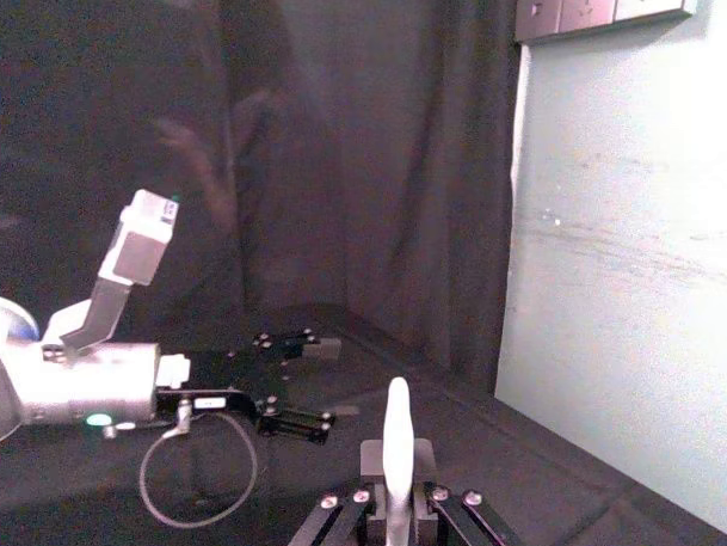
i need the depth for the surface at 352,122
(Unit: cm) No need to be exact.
Around 81 cm
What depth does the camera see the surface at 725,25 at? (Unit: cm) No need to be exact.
Around 59 cm
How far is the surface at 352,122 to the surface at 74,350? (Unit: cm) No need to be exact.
Around 61 cm
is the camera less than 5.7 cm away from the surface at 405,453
No
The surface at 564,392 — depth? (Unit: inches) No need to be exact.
Around 33 in
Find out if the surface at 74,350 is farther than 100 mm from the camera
Yes
